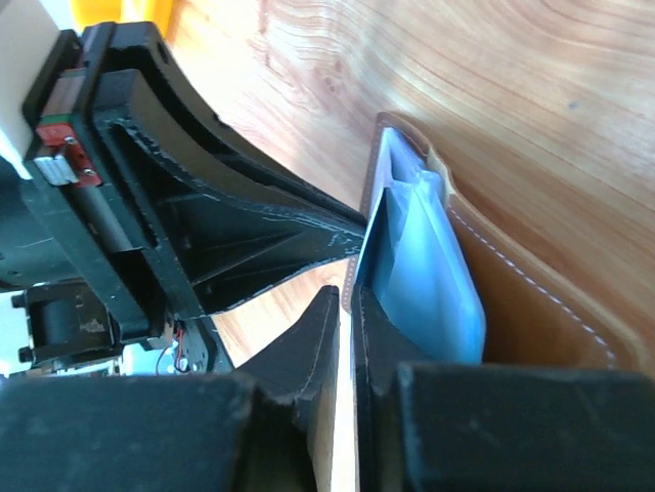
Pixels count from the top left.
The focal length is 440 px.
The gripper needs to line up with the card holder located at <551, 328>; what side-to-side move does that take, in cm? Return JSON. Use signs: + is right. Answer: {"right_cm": 6.9}
